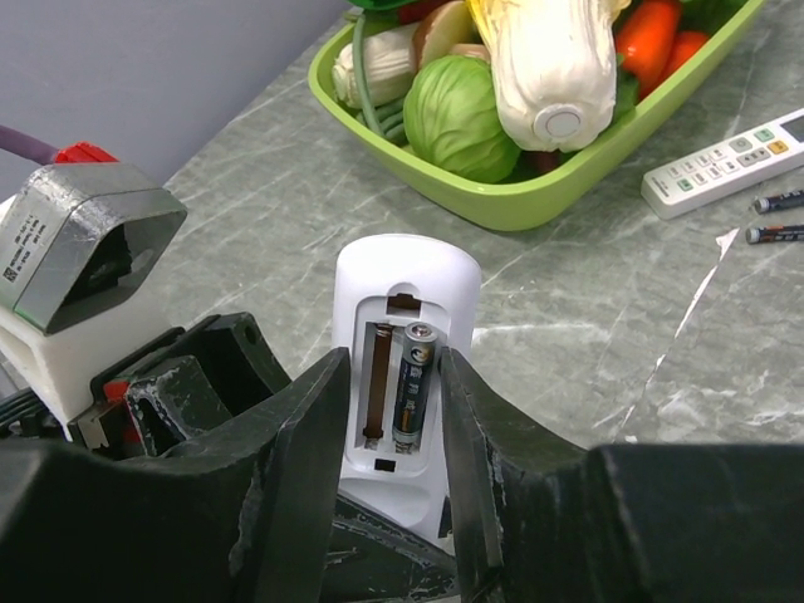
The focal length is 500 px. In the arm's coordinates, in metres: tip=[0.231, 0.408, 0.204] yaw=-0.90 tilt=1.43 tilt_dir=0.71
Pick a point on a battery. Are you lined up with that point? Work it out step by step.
Battery: at (420, 338)
Where the gripper would land if lowered straight down: (398, 365)
Gap right in the picture ≈ 0.009 m
Gap up in the picture ≈ 0.005 m
Picture right, in the arm's axes = (cos(yaw), sin(yaw)) = (cos(-0.90), sin(-0.90)) = (0.622, -0.783)
Picture up, in the arm's axes = (-sin(yaw), cos(yaw)) = (0.783, 0.622)
Move = gap right · picture right + gap up · picture up = 0.009 · (0.622, -0.783) + 0.005 · (0.783, 0.622) = (0.010, -0.004) m
Goal = tip + move = (0.231, 0.408) + (0.010, -0.004) = (0.241, 0.404) m
Distance to move = √(0.010² + (-0.004)²) = 0.011 m
Lined up (within 0.02 m)? 0.011 < 0.02, so yes
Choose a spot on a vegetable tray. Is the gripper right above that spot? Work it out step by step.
Vegetable tray: at (515, 206)
Where the gripper would land if lowered straight down: (398, 365)
Gap right in the picture ≈ 0.040 m
Gap up in the picture ≈ 0.165 m
Picture right, in the arm's axes = (cos(yaw), sin(yaw)) = (cos(-0.90), sin(-0.90)) = (0.622, -0.783)
Picture up, in the arm's axes = (-sin(yaw), cos(yaw)) = (0.783, 0.622)
Move = gap right · picture right + gap up · picture up = 0.040 · (0.622, -0.783) + 0.165 · (0.783, 0.622) = (0.154, 0.071) m
Goal = tip + move = (0.231, 0.408) + (0.154, 0.071) = (0.385, 0.479) m
Distance to move = √(0.154² + 0.071²) = 0.170 m
Lined up (within 0.02 m)? 0.170 ≥ 0.02, so no
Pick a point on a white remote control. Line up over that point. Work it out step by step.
White remote control: at (766, 151)
Where the gripper would land if lowered straight down: (398, 365)
Gap right in the picture ≈ 0.218 m
Gap up in the picture ≈ 0.211 m
Picture right, in the arm's axes = (cos(yaw), sin(yaw)) = (cos(-0.90), sin(-0.90)) = (0.622, -0.783)
Picture up, in the arm's axes = (-sin(yaw), cos(yaw)) = (0.783, 0.622)
Move = gap right · picture right + gap up · picture up = 0.218 · (0.622, -0.783) + 0.211 · (0.783, 0.622) = (0.301, -0.039) m
Goal = tip + move = (0.231, 0.408) + (0.301, -0.039) = (0.532, 0.369) m
Distance to move = √(0.301² + (-0.039)²) = 0.304 m
Already lined up (within 0.02 m)? 0.304 ≥ 0.02, so no
